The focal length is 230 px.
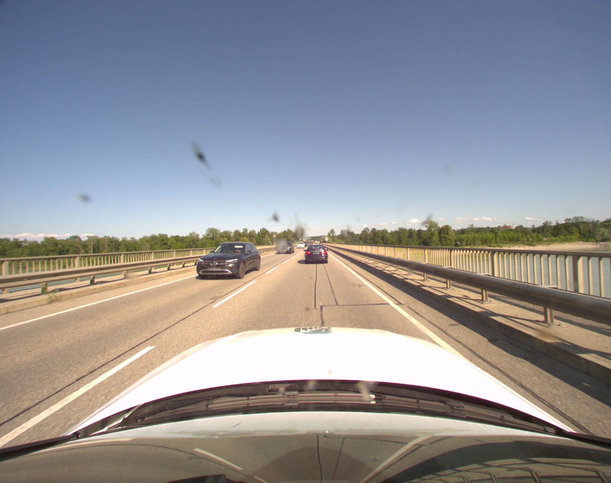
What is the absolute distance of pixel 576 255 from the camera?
411 cm

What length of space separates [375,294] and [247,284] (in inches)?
184

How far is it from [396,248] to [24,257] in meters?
15.2

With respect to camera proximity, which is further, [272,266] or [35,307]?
[272,266]

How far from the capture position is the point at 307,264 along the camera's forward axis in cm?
1589

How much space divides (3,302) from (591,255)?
12205mm

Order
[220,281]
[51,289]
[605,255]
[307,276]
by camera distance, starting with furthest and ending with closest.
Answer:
1. [307,276]
2. [220,281]
3. [51,289]
4. [605,255]

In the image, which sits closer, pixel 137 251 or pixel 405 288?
pixel 405 288

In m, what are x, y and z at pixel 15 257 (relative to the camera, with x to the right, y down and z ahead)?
(-8.50, 0.50, 6.61)

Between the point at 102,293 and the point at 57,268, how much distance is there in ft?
7.48

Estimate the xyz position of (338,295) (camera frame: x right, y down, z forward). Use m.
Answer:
(0.82, 1.57, 6.62)

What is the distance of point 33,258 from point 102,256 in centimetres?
230

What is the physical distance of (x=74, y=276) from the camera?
6881mm

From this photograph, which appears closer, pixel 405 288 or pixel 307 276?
pixel 405 288

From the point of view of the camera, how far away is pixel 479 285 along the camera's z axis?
4573 millimetres

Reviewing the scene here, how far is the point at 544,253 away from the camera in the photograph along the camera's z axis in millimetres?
4671

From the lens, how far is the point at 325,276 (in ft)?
33.5

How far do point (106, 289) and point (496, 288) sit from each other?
422 inches

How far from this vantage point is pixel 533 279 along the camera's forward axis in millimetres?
4947

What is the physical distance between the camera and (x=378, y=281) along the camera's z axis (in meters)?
8.67

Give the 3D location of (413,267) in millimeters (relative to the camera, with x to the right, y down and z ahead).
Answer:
(3503, 911, 7727)

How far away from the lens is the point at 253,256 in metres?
11.9

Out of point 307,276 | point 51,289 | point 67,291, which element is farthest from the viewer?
point 307,276
